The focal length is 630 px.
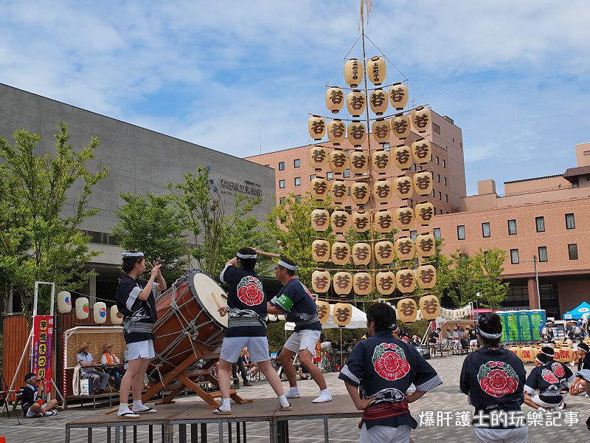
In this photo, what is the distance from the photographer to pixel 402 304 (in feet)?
68.9

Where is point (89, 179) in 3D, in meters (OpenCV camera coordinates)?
(-6.30, -1.30, 19.27)

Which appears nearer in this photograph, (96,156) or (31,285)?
(31,285)

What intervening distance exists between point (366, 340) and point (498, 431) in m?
1.55

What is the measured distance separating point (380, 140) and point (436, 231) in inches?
1963

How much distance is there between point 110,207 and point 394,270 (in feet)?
60.3

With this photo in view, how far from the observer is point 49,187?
2053cm

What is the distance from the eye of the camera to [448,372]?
2511 cm

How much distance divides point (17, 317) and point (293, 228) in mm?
20855

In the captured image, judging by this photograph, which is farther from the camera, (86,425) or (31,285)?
(31,285)

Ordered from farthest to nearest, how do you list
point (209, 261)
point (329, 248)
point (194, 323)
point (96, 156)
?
point (96, 156) > point (209, 261) > point (329, 248) > point (194, 323)

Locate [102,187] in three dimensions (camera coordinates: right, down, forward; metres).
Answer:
(-10.55, -1.88, 34.53)

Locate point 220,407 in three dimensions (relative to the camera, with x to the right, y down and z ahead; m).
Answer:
(-0.83, 2.05, 6.94)

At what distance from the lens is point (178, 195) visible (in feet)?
132

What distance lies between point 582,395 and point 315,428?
7.43m

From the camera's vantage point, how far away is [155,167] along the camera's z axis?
3838 cm

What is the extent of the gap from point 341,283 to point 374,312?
16.8 meters

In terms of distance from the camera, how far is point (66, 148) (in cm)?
1884

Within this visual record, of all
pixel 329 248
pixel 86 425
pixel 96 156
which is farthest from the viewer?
pixel 96 156

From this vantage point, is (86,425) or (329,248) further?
(329,248)

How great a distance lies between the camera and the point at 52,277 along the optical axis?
18.1 m

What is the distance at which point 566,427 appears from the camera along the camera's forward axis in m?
11.3

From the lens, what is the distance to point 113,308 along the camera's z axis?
64.1ft
